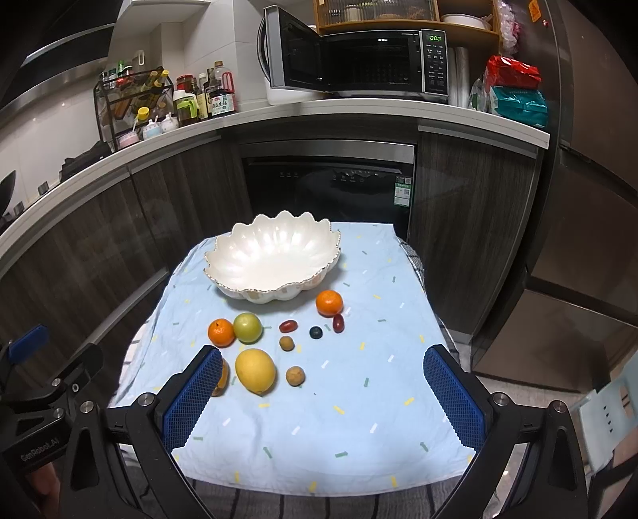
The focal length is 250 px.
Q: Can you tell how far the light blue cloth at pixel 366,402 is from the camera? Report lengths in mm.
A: 285mm
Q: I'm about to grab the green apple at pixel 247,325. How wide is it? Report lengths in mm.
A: 49mm
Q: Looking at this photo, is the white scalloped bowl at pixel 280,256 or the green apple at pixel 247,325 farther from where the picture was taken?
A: the white scalloped bowl
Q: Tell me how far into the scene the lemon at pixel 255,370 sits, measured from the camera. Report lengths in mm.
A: 290mm
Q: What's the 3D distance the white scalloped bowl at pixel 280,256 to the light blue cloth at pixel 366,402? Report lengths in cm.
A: 37.6cm
